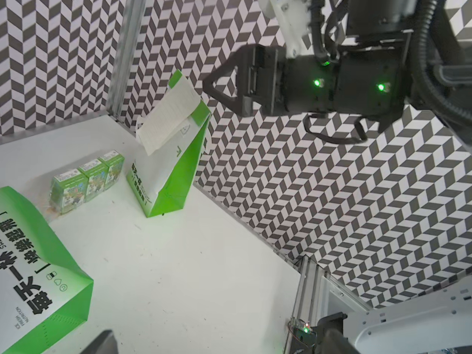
Are the gripper fingertips closer than 7 in to the bag seen at [170, 135]? True or false?
Answer: False
